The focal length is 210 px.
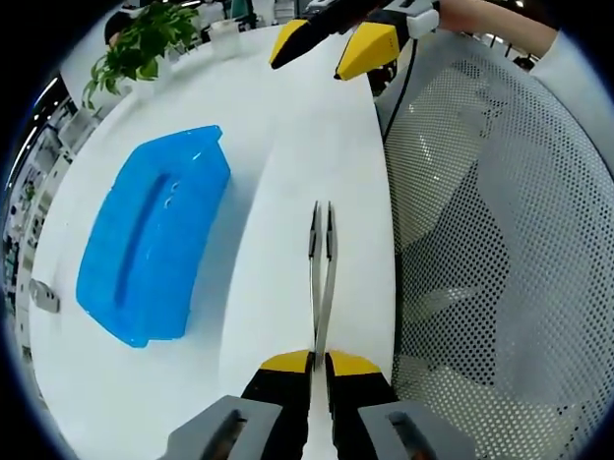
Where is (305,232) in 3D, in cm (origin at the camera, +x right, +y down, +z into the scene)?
(-0.1, 0.2, 15.3)

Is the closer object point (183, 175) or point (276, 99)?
point (183, 175)

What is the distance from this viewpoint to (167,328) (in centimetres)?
10.3

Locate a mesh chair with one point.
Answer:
(487, 241)

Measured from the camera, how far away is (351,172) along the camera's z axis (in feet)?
0.581

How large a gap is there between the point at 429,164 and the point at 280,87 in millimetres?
246

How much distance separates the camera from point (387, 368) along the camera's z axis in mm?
106

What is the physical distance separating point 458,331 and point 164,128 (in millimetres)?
443

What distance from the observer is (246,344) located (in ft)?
0.391

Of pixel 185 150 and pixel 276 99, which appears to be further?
pixel 276 99

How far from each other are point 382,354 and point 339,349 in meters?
0.029

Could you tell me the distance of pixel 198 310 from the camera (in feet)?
0.430

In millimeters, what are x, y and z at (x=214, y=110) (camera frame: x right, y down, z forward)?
(-141, -184, 255)

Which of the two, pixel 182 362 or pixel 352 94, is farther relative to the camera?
pixel 352 94

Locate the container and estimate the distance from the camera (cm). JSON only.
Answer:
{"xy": [153, 235], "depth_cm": 16.0}

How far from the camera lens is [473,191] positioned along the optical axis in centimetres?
11.8

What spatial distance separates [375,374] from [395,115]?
0.257m

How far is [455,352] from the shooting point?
8.5 centimetres

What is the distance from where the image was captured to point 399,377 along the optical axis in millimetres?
109
